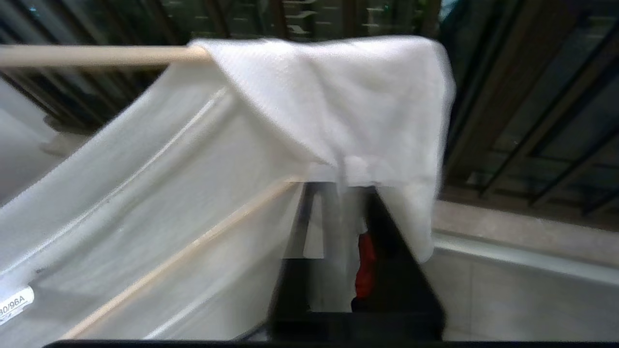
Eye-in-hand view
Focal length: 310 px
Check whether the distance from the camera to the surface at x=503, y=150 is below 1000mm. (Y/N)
Y
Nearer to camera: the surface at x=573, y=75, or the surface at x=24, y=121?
It's the surface at x=573, y=75.
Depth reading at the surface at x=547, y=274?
The camera is 1033mm from the surface at x=547, y=274.
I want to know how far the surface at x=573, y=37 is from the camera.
The surface at x=573, y=37 sits about 475mm away.
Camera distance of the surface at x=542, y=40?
It's about 489mm away.
